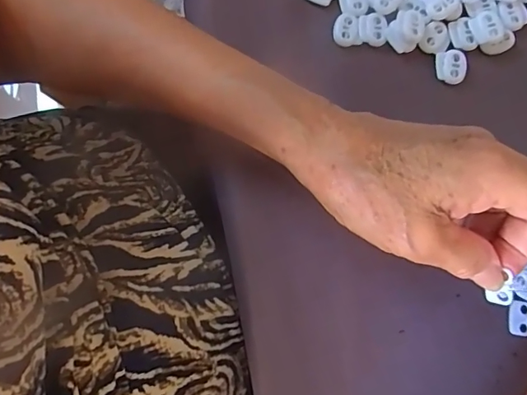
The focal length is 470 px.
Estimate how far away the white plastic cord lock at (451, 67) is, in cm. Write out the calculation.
Opposite edges: (452, 49), (452, 85)
Actual size ≈ 2.3 cm
Apparent size = 85 - 49 = 36 px
Depth = focal length · actual size / apparent size = 470 · 2.3 / 36 = 30.0 cm
